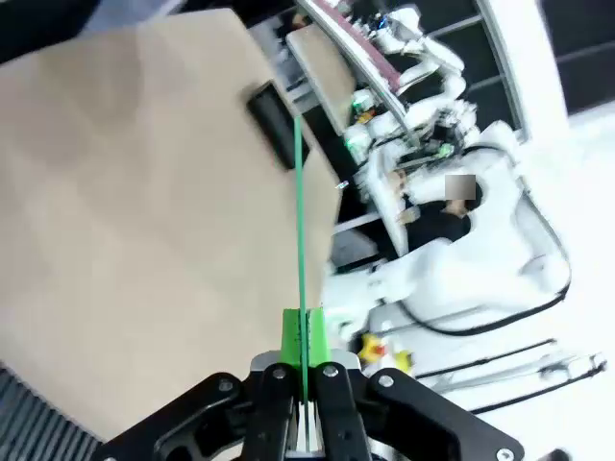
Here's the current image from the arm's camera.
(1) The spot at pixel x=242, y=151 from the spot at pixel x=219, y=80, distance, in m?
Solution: 0.148 meters
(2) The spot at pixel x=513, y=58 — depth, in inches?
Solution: 126.6 inches
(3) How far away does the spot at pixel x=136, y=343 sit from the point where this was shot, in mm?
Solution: 296 millimeters
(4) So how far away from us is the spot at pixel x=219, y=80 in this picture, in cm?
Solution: 58.3 centimeters
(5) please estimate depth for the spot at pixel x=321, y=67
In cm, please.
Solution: 182.9 centimeters
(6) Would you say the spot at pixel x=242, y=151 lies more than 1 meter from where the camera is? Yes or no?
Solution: no
